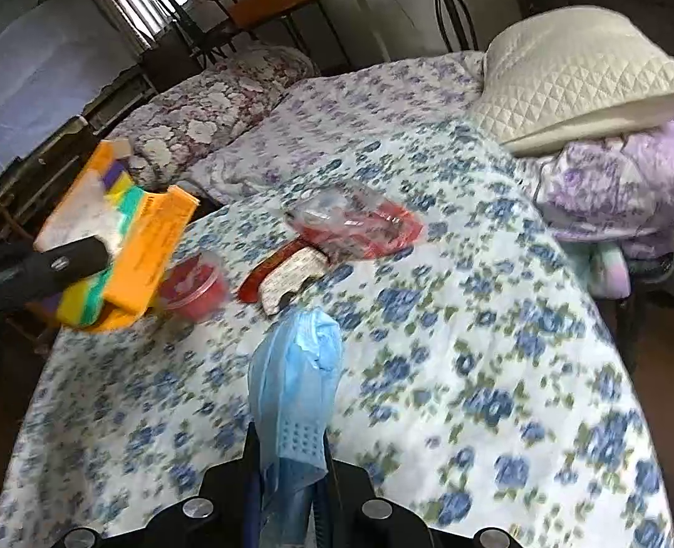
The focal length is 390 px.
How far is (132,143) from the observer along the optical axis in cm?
108.5

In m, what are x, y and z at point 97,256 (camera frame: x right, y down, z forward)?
(-0.107, -0.011, 0.151)

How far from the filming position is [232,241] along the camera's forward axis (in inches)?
13.13

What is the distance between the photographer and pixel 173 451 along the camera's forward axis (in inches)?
7.61

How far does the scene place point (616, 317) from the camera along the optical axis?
50.8 centimetres

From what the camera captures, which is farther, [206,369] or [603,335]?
[206,369]

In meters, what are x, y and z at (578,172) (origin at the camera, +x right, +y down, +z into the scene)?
(0.276, -0.125, 0.368)

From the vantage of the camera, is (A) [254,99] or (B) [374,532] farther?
(A) [254,99]

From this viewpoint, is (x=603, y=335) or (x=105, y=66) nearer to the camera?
(x=603, y=335)

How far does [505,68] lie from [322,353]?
2.381 ft

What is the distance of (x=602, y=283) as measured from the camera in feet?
1.313

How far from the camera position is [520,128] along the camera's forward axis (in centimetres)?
42.9

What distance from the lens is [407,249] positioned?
24.1 centimetres

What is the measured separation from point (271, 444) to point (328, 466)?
15 millimetres

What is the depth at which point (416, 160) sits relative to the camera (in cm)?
31.1

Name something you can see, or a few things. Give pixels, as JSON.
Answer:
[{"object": "blue face mask", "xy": [293, 375]}]

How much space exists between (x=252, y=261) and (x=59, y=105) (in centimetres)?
322.1

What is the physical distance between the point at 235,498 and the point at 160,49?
3.265 m
